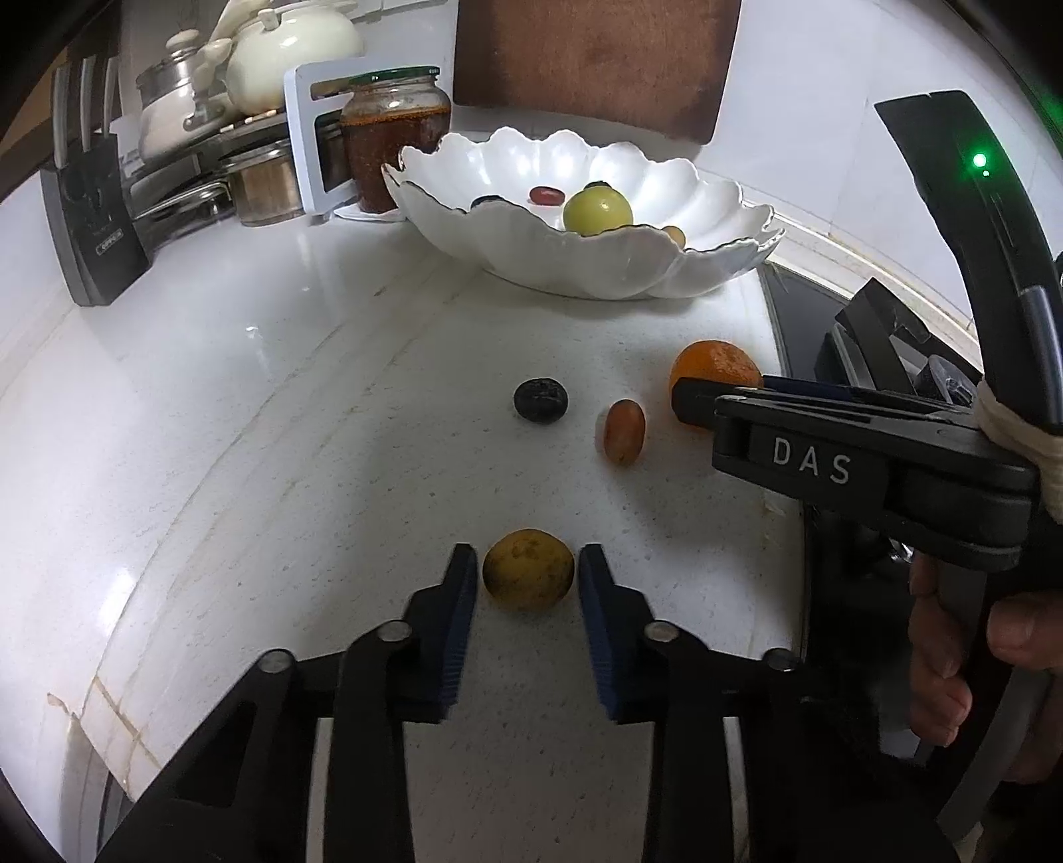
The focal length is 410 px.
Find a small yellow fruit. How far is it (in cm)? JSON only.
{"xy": [529, 568], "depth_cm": 11.3}
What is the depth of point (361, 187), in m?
0.301
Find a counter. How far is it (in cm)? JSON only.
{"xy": [266, 399], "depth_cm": 17.7}
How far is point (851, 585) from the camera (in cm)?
12.7
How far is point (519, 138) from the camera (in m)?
0.311
